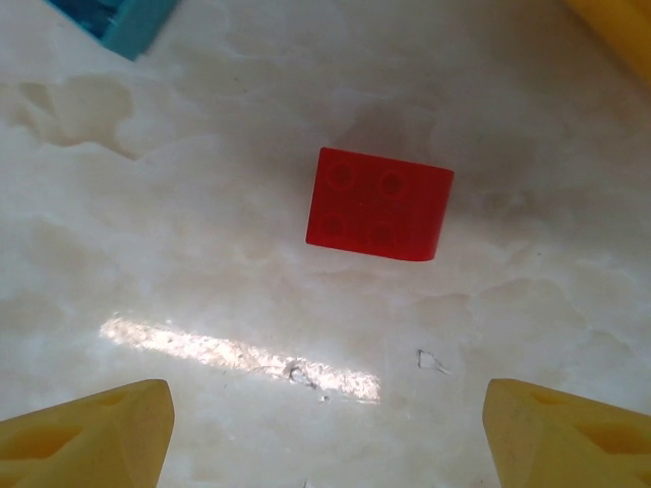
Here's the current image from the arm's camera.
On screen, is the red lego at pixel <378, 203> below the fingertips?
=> No.
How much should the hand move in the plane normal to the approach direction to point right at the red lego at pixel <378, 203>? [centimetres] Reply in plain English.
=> The alignment correction needed for the red lego at pixel <378, 203> in gripper coordinates is 1.6 centimeters right and 3.0 centimeters up.
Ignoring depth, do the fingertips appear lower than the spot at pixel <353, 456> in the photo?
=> No.
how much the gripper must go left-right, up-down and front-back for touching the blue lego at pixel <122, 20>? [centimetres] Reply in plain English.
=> The fingertips will meet the blue lego at pixel <122, 20> after a gripper-frame move of 6.1 centimeters left, 8.2 centimeters up and 6.7 centimeters forward.
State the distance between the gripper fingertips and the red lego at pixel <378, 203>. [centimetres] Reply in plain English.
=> The red lego at pixel <378, 203> is located 6.2 centimeters from the end effector's fingertips.
